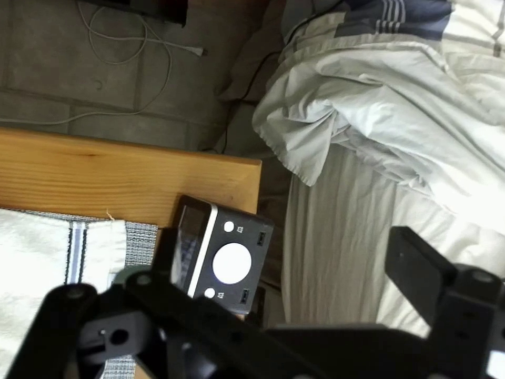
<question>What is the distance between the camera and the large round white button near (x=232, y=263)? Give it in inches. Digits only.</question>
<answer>14.3</answer>
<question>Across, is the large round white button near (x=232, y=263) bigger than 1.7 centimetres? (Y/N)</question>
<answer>Y</answer>
